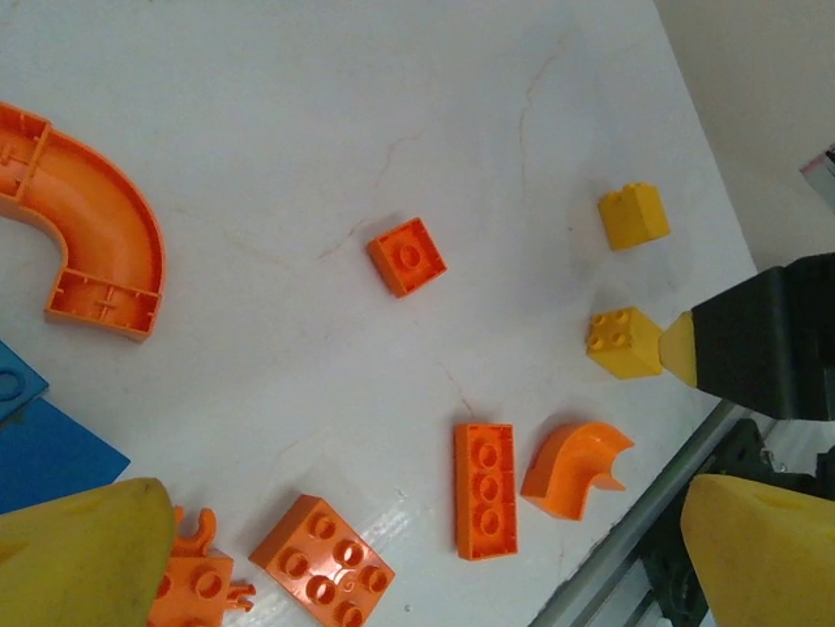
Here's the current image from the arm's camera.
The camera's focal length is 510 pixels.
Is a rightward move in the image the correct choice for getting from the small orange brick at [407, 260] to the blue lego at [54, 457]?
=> no
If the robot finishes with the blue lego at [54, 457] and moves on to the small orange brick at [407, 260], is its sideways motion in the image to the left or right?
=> right
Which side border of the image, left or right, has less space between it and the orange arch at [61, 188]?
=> left
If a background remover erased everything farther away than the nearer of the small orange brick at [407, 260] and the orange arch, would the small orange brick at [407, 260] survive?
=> no
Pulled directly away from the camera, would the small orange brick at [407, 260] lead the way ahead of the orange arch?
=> yes
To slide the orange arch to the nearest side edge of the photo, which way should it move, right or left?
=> left
